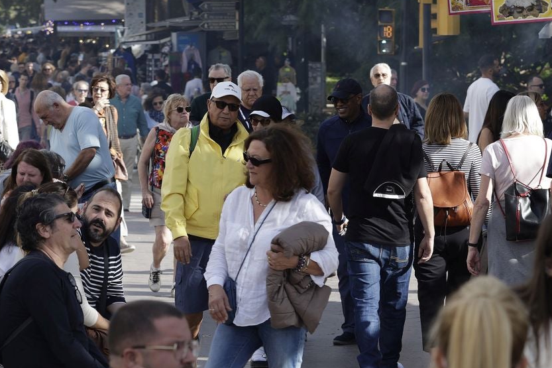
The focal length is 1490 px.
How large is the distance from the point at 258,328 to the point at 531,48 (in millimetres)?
19027

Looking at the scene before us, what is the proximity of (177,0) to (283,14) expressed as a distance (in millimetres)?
16727

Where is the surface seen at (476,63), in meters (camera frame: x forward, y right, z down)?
(24.99, 3.36, -2.02)

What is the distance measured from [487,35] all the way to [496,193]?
1664 cm

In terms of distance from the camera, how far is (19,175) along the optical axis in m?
8.59

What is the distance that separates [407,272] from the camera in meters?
8.83

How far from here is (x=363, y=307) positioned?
8452mm

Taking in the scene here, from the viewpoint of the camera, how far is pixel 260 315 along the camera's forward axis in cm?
647

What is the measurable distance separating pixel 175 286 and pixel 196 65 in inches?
1172

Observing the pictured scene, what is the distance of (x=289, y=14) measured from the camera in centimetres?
3298

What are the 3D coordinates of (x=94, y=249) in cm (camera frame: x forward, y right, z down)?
(828, -100, 36)

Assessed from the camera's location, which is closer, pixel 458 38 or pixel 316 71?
pixel 458 38

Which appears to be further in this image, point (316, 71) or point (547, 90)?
point (316, 71)

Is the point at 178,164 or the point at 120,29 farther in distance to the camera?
the point at 120,29

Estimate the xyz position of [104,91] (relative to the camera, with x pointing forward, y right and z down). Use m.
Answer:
(13.44, -1.55, -0.83)

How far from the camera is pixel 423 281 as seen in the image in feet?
29.9

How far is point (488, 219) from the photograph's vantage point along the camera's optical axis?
8.82 meters

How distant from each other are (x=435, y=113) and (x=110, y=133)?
5135 mm

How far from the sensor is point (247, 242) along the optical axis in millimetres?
6615

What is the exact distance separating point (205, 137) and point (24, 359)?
2.31 metres

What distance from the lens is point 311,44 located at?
3385 centimetres

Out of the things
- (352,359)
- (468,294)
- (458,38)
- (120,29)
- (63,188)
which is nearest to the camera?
(468,294)

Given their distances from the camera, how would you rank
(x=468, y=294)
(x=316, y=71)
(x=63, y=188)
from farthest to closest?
(x=316, y=71), (x=63, y=188), (x=468, y=294)
